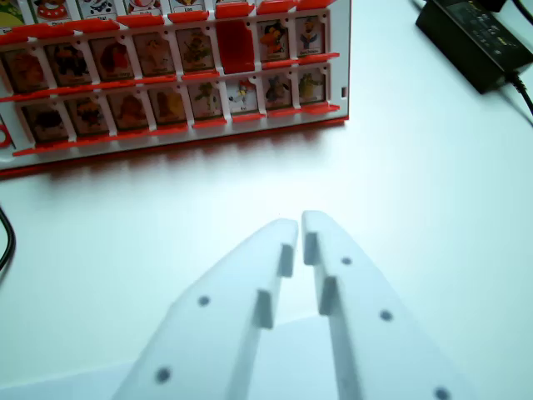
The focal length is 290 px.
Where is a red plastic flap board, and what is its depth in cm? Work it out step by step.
Pixel: (236, 42)
Edge pixels: (219, 48), (252, 44)
Span in pixels = sqrt((252 - 219)**2 + (48 - 44)**2) = 33 px
True span ~ 2.6 cm
Depth = focal length * true span / span in pixels = 290 * 2.6 / 33 = 22.8 cm
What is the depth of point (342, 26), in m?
0.23
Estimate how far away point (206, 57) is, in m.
0.23
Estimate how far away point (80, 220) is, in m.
0.22
